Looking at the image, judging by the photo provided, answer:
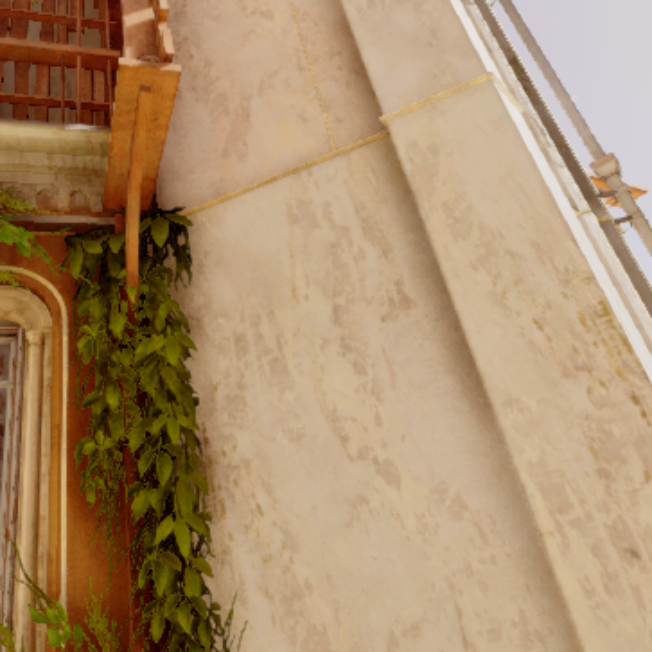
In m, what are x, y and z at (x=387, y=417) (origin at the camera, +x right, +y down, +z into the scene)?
(0.31, 0.49, 3.38)

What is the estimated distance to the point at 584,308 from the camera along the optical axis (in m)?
3.13

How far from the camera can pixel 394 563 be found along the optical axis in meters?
3.15

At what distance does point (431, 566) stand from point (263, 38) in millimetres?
4078

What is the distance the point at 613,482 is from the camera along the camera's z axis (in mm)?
2871

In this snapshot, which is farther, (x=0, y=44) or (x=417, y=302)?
(x=0, y=44)

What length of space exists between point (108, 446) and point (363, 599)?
5.45ft

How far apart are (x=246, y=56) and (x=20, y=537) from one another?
400 cm

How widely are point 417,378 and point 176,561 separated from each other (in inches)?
65.8

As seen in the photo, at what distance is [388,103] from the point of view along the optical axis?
3864 mm

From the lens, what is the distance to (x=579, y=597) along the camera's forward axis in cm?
278

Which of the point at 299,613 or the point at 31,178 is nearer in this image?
the point at 299,613

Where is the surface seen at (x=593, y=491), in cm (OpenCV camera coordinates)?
(115, 71, 288)

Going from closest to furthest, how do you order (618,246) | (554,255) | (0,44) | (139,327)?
1. (554,255)
2. (139,327)
3. (0,44)
4. (618,246)

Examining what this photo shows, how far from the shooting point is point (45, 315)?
3915mm

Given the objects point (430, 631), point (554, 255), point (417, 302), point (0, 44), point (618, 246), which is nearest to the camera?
point (430, 631)

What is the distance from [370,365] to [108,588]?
1.95 meters

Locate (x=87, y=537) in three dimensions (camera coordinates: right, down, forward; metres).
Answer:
(-1.43, 1.25, 3.40)

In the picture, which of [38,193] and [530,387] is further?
[38,193]

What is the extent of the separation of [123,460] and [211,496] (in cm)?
63

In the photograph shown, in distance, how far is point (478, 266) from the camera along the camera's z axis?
334cm

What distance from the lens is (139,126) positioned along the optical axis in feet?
11.2

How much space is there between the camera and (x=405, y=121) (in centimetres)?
378
